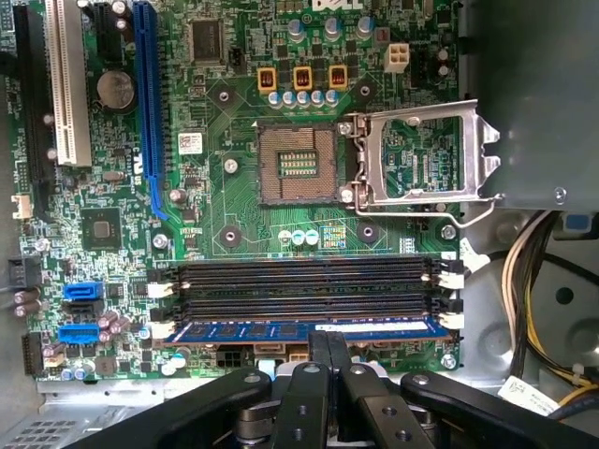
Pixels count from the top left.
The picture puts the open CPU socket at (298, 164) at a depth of 7.8in.
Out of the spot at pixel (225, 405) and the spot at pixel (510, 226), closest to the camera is the spot at pixel (225, 405).
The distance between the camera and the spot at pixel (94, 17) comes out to 7.5in.
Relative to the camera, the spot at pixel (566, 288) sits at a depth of 8.3in.
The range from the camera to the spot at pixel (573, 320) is 8.3in.
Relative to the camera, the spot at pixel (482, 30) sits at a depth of 7.4in.
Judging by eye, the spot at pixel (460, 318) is 7.3in from the camera.
